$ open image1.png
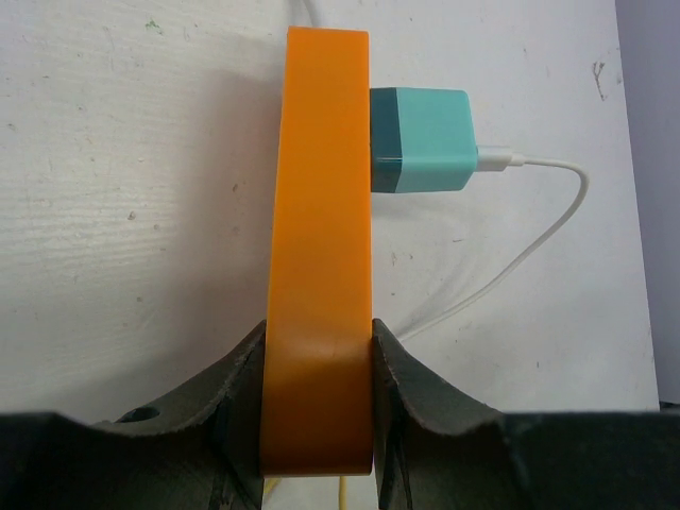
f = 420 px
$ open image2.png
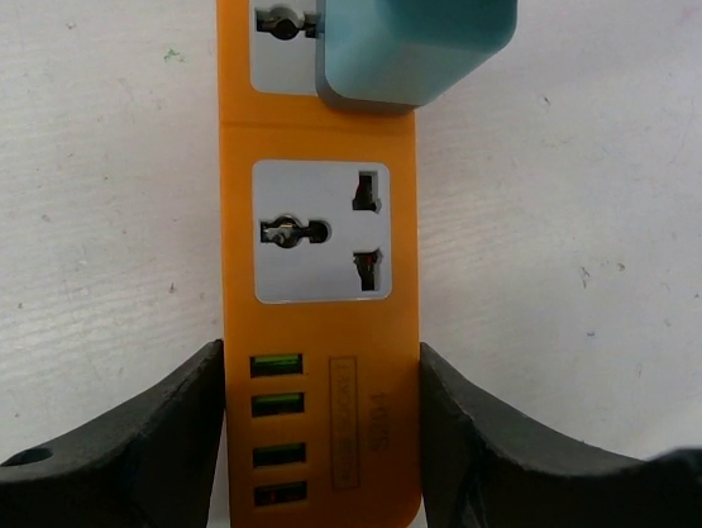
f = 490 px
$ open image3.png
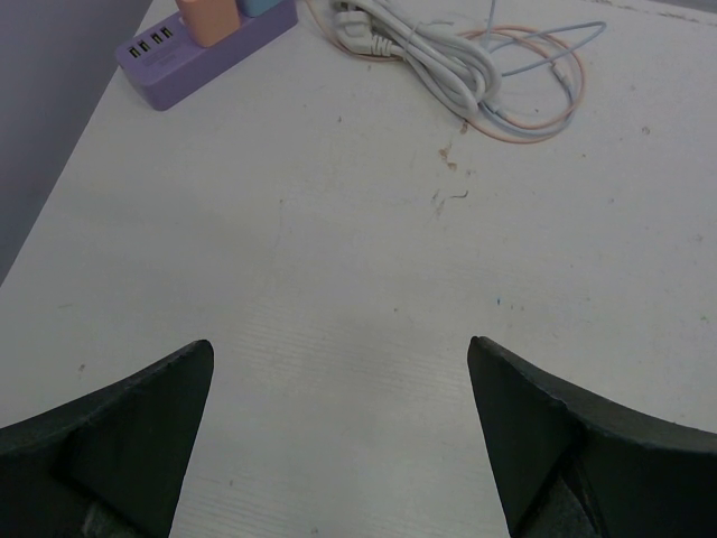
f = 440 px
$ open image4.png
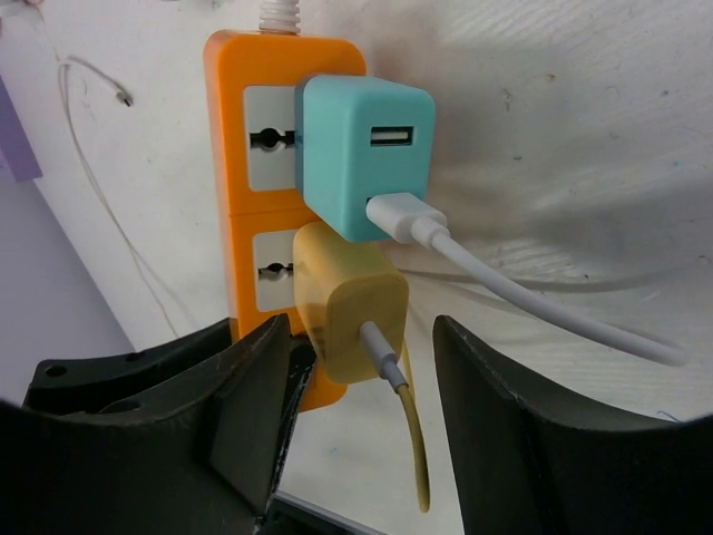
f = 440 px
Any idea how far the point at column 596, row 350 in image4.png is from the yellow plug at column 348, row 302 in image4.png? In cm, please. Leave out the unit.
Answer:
9.9
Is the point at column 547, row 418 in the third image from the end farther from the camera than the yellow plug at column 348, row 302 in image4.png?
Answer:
Yep
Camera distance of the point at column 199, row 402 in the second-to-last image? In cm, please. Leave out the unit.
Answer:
13.4
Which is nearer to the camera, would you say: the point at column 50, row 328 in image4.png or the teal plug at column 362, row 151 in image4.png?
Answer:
teal plug at column 362, row 151 in image4.png
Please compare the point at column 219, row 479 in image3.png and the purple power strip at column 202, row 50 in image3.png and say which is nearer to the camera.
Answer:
point at column 219, row 479 in image3.png
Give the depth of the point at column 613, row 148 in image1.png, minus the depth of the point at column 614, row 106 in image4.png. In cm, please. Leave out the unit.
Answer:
36.5
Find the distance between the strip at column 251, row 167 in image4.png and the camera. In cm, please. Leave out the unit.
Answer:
14.3
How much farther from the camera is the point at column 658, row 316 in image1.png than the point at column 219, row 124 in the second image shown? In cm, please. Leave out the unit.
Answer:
45.7
